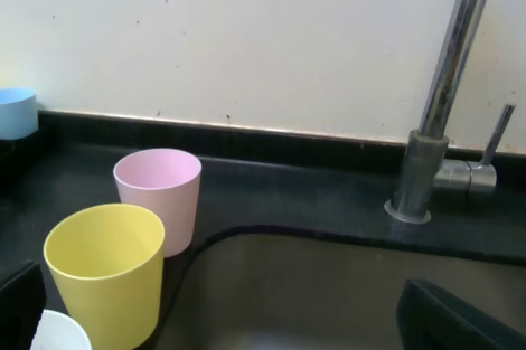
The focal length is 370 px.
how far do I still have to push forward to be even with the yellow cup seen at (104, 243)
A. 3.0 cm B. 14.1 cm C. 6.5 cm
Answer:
B
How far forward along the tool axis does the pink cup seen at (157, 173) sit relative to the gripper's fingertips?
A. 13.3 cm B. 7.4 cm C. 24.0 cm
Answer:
C
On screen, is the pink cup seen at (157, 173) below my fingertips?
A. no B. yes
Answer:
A
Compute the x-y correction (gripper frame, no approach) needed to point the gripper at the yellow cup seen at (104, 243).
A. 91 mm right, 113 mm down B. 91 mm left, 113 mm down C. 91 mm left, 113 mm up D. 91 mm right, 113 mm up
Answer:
B
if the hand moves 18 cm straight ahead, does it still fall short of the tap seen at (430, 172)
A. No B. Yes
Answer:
B
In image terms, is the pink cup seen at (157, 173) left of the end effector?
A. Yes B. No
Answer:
A
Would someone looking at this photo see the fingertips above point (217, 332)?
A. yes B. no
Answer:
A
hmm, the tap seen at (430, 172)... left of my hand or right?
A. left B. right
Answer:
B
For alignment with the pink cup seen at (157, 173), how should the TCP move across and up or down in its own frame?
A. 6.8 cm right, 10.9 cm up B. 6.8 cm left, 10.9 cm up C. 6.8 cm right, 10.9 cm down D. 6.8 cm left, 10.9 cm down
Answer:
D
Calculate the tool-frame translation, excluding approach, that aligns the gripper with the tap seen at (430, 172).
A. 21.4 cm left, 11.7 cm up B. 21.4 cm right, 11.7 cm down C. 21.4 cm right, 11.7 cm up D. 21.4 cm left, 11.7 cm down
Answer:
B
